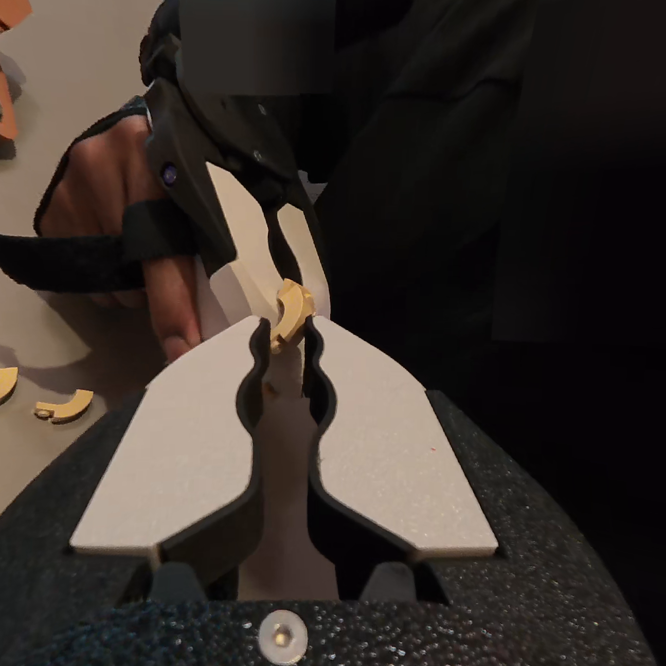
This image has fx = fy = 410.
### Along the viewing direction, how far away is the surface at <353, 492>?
~2.8 inches.

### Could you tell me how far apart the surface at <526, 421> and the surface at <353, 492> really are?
~8.0 inches.

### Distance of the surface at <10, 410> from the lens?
~7.0 inches.

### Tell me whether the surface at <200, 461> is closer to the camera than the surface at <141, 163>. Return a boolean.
True

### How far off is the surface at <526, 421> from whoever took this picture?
~9.6 inches.

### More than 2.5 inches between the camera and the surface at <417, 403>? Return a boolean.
True

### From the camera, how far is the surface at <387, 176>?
~12.6 inches.

